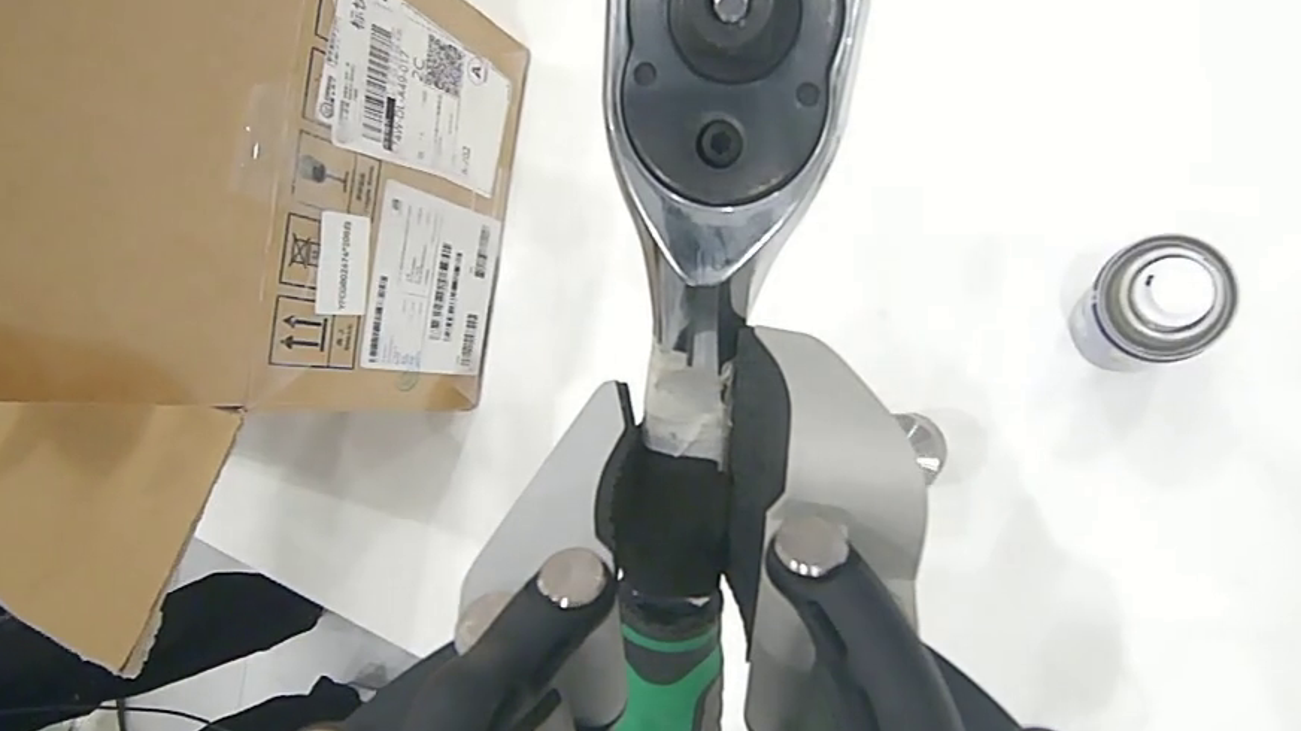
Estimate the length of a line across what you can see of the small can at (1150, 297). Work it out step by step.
Actual size ≈ 4.3 cm
Opposite edges: (1139, 240), (1164, 363)
Apparent size = √((1164 − 1139)² + (363 − 240)²) = 126 px
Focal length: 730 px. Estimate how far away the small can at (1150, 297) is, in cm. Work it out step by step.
Depth = focal length × actual size / apparent size = 730 × 4.3 / 126 = 24.9 cm
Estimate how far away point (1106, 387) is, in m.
0.333
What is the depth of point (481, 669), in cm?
7.5
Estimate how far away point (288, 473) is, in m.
0.549
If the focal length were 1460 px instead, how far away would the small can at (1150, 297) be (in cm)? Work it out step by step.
Depth = focal length × actual size / apparent size = 1460 × 4.3 / 126 = 49.8 cm
